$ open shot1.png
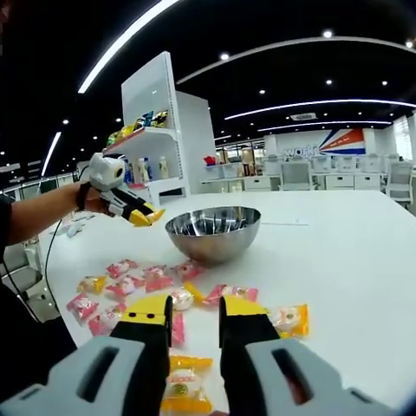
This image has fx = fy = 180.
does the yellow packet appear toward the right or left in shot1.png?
Right
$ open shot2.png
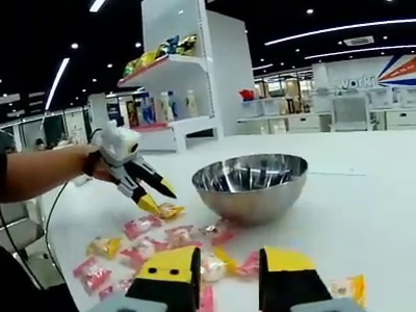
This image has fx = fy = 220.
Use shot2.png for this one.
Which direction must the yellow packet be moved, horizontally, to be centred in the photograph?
Left
